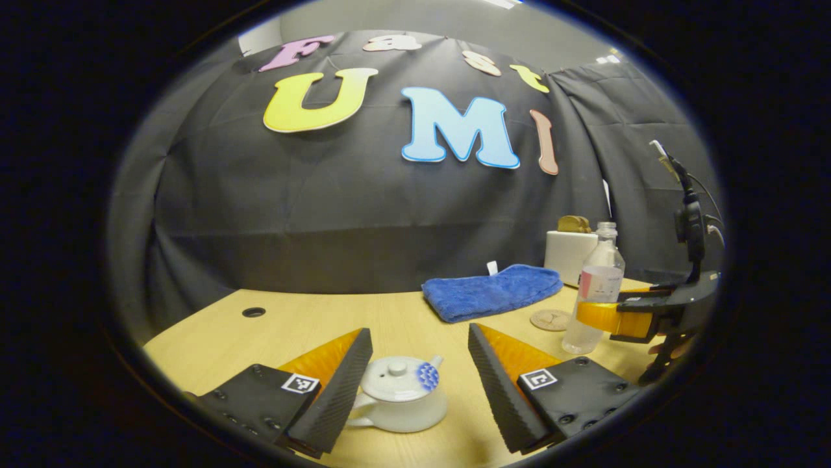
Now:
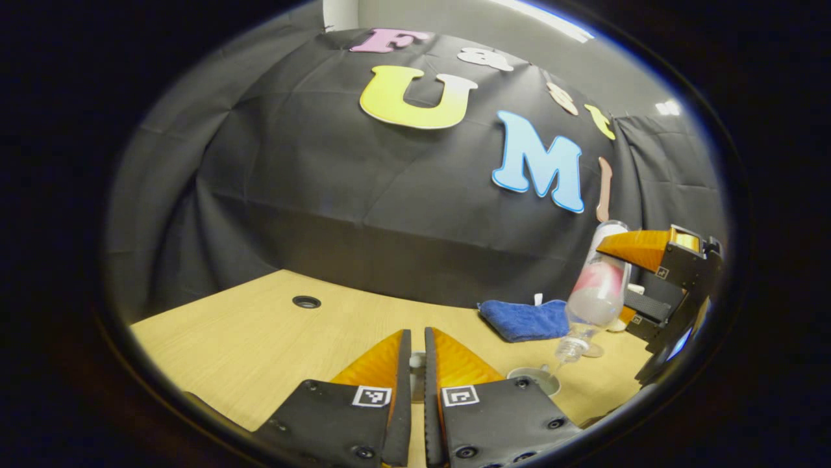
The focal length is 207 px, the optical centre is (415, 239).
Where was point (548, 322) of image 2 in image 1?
[501, 292]
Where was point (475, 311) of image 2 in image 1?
[420, 293]
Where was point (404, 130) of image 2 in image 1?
[306, 135]
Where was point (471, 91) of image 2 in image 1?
[371, 78]
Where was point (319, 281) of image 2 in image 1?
[268, 293]
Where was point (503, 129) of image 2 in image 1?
[409, 104]
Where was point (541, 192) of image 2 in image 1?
[463, 156]
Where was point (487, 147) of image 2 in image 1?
[394, 127]
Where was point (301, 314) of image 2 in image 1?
[250, 323]
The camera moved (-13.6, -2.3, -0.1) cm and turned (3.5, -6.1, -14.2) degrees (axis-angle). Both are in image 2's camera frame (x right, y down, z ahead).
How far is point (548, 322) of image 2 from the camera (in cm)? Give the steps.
Match in image 1: (501, 292)
Lens distortion: too large to triangulate
Depth by eye ≈ 40.9 cm
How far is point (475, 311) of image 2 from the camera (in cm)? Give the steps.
Match in image 1: (420, 293)
Lens distortion: too large to triangulate
Depth by eye ≈ 52.6 cm
